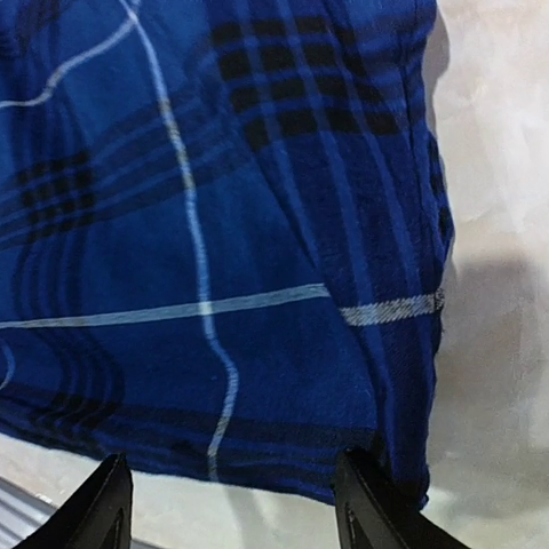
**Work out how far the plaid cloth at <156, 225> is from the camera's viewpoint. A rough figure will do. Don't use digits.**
thirteen centimetres

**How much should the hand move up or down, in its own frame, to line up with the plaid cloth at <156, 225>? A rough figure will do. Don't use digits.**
five centimetres up

